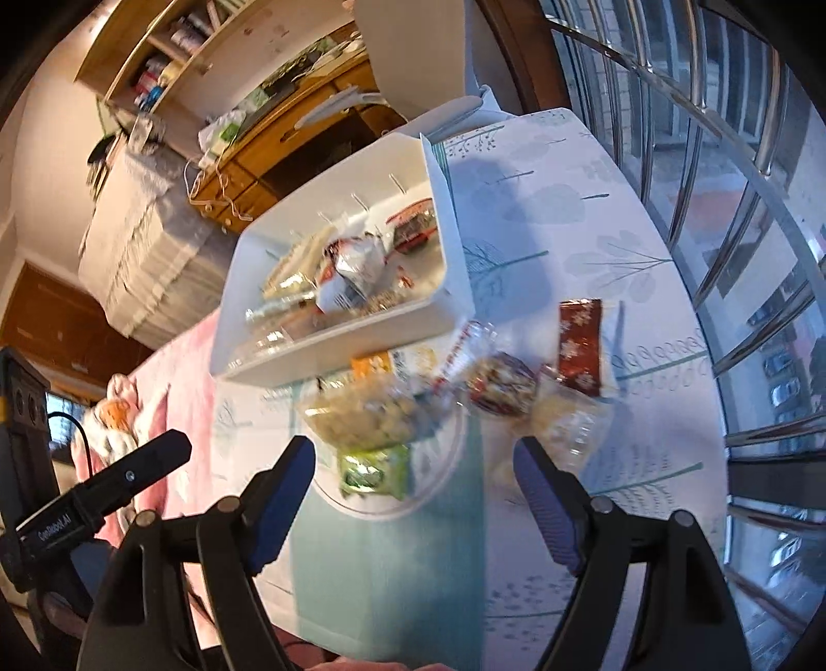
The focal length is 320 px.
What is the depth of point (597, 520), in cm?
6.4
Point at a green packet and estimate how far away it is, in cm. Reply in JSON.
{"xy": [371, 466], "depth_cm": 26.5}
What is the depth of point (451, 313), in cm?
23.0
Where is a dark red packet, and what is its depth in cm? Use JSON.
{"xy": [580, 345], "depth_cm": 21.4}
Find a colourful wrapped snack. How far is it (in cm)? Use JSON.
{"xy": [499, 384], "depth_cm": 21.8}
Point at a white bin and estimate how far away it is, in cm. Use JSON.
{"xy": [330, 350], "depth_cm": 26.9}
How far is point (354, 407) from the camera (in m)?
0.242
